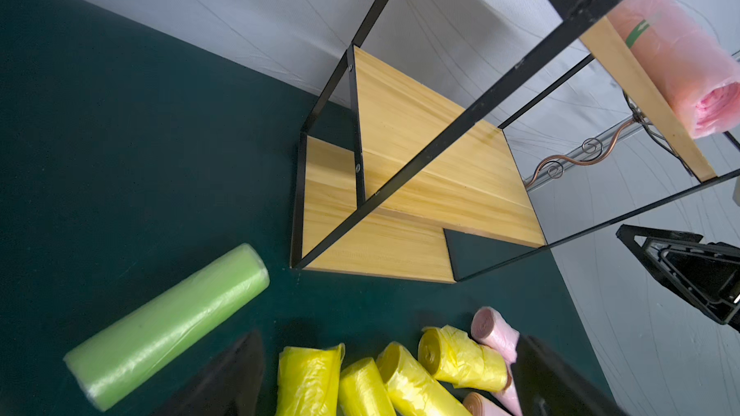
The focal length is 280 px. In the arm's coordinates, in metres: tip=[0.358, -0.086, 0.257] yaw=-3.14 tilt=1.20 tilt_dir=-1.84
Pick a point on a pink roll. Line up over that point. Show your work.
Pink roll: pixel (710, 91)
Going straight down, the gripper lands at: (241, 393)
Gap right in the image ~ 0.200 m
Gap up in the image ~ 0.161 m
Image right, in the arm's axes = (cos(yaw), sin(yaw)) = (cos(-3.14), sin(-3.14)) = (-1.000, -0.002)
Image up, in the arm's axes = (-sin(yaw), cos(yaw)) = (0.002, -1.000)
Move = gap right * image right + gap up * image up = 0.200 * (-1.000, -0.002) + 0.161 * (0.002, -1.000) = (-0.200, -0.161) m
New position = tip + move = (0.358, -0.086) + (-0.200, -0.161) = (0.158, -0.247) m
Length of the move = sqrt((-0.200)**2 + (-0.161)**2) = 0.257 m
Already lined up (within 0.02 m)? 0.257 >= 0.02, so no
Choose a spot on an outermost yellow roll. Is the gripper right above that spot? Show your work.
Outermost yellow roll: pixel (422, 401)
Going straight down, the gripper lands at: (241, 393)
Gap right in the image ~ 0.181 m
Gap up in the image ~ -0.003 m
Image right, in the arm's axes = (cos(yaw), sin(yaw)) = (cos(-3.14), sin(-3.14)) = (-1.000, -0.002)
Image up, in the arm's axes = (-sin(yaw), cos(yaw)) = (0.002, -1.000)
Move = gap right * image right + gap up * image up = 0.181 * (-1.000, -0.002) + (-0.003) * (0.002, -1.000) = (-0.181, 0.003) m
New position = tip + move = (0.358, -0.086) + (-0.181, 0.003) = (0.177, -0.083) m
Length of the move = sqrt((-0.181)**2 + 0.003**2) = 0.181 m
Lined up (within 0.02 m)? 0.181 >= 0.02, so no
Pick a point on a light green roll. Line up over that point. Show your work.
Light green roll: pixel (121, 356)
Going straight down, the gripper lands at: (241, 393)
Gap right in the image ~ -0.093 m
Gap up in the image ~ 0.016 m
Image right, in the arm's axes = (cos(yaw), sin(yaw)) = (cos(-3.14), sin(-3.14)) = (-1.000, -0.002)
Image up, in the arm's axes = (-sin(yaw), cos(yaw)) = (0.002, -1.000)
Move = gap right * image right + gap up * image up = -0.093 * (-1.000, -0.002) + 0.016 * (0.002, -1.000) = (0.093, -0.016) m
New position = tip + move = (0.358, -0.086) + (0.093, -0.016) = (0.451, -0.102) m
Length of the move = sqrt(0.093**2 + (-0.016)**2) = 0.094 m
Already lined up (within 0.02 m)? 0.094 >= 0.02, so no
